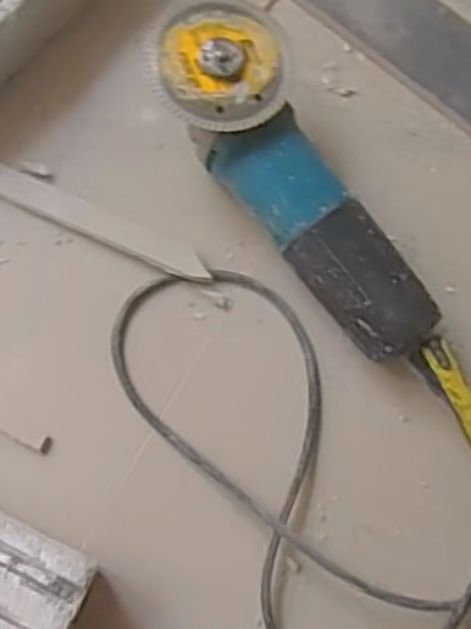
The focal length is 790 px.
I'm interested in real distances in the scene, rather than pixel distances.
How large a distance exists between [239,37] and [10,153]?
190 mm

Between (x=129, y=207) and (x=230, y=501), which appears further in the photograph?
(x=129, y=207)

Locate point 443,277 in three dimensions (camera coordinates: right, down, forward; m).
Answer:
(0.151, -0.028, 0.591)

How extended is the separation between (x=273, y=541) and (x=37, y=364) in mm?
194

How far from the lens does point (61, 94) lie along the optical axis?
587 mm

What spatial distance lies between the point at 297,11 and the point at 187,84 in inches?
6.59

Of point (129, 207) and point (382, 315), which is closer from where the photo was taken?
point (382, 315)

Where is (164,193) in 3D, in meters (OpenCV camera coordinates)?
(-0.054, -0.091, 0.579)

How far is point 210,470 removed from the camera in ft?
1.718

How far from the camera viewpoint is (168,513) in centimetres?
51.8

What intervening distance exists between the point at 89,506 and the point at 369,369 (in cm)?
21.2

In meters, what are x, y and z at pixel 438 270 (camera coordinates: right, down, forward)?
(0.148, -0.034, 0.592)

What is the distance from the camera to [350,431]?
557 millimetres

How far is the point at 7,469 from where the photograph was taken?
514 millimetres

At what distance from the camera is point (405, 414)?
22.02 inches

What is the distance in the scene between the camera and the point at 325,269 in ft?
1.728

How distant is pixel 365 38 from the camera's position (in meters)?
0.618

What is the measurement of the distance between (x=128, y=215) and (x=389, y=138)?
0.690 ft

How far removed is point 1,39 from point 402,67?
0.307 metres

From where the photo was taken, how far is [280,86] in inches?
20.37
